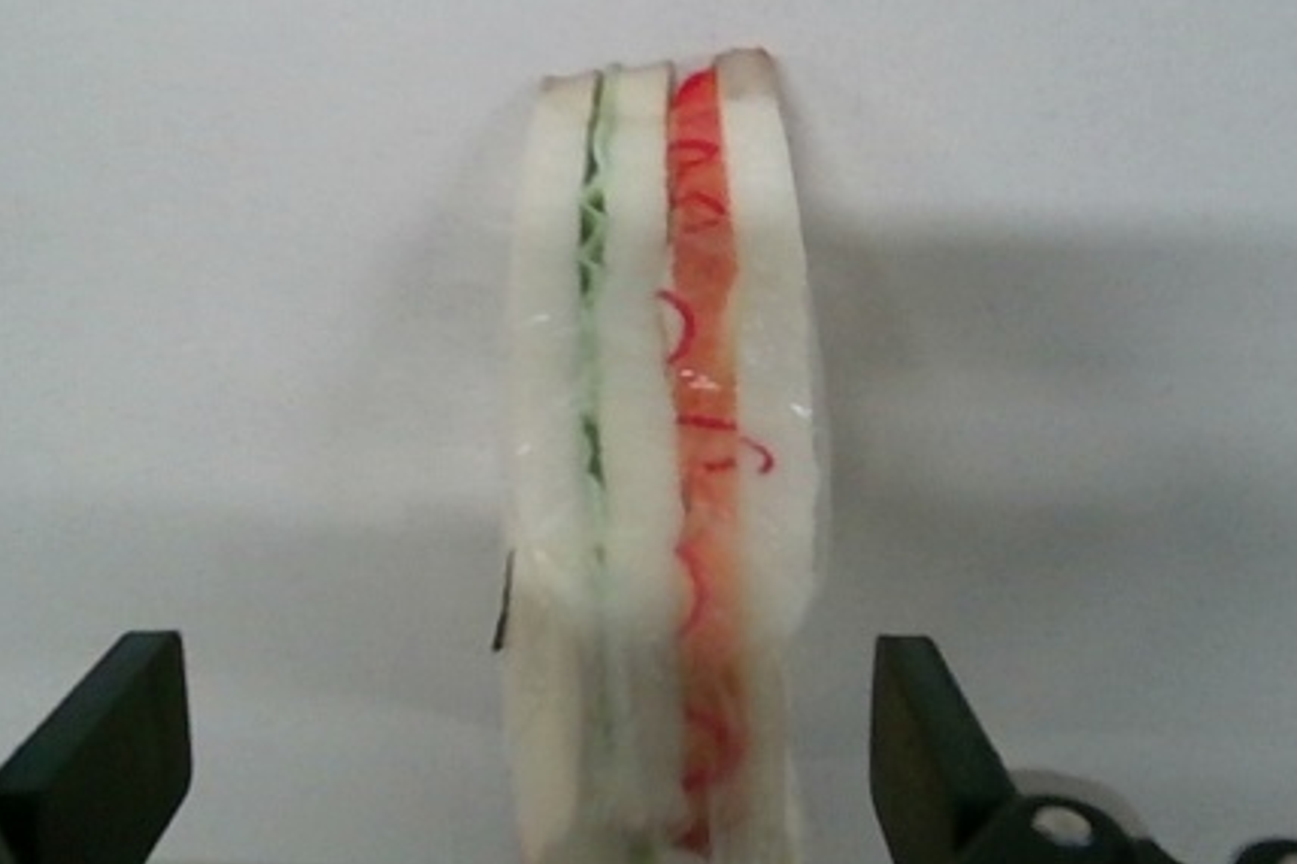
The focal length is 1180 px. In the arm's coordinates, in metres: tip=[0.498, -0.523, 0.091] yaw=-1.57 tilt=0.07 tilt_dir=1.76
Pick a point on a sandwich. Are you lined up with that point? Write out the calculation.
Sandwich: pixel (665, 447)
Where the gripper would land: (548, 619)
Error right in the picture ≈ 0.017 m
Error up in the picture ≈ 0.024 m
Picture right, in the arm's axes = (cos(yaw), sin(yaw)) = (cos(-1.57), sin(-1.57)) = (0.001, -1.000)
Picture up, in the arm's axes = (-sin(yaw), cos(yaw)) = (1.000, 0.001)
Move = error right * picture right + error up * picture up = 0.017 * (0.001, -1.000) + 0.024 * (1.000, 0.001) = (0.024, -0.017) m
New position = tip + move = (0.498, -0.523) + (0.024, -0.017) = (0.522, -0.540) m
Length of the move = sqrt(0.024^2 + (-0.017)^2) = 0.029 m
Lined up (within 0.02 m)? 0.029 >= 0.02, so no
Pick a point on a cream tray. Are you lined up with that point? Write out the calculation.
Cream tray: pixel (107, 140)
Where the gripper would land: (548, 619)
Error right in the picture ≈ -0.101 m
Error up in the picture ≈ 0.066 m
Picture right, in the arm's axes = (cos(yaw), sin(yaw)) = (cos(-1.57), sin(-1.57)) = (0.001, -1.000)
Picture up, in the arm's axes = (-sin(yaw), cos(yaw)) = (1.000, 0.001)
Move = error right * picture right + error up * picture up = -0.101 * (0.001, -1.000) + 0.066 * (1.000, 0.001) = (0.066, 0.101) m
New position = tip + move = (0.498, -0.523) + (0.066, 0.101) = (0.564, -0.422) m
Length of the move = sqrt(0.066^2 + 0.101^2) = 0.121 m
Lined up (within 0.02 m)? 0.121 >= 0.02, so no
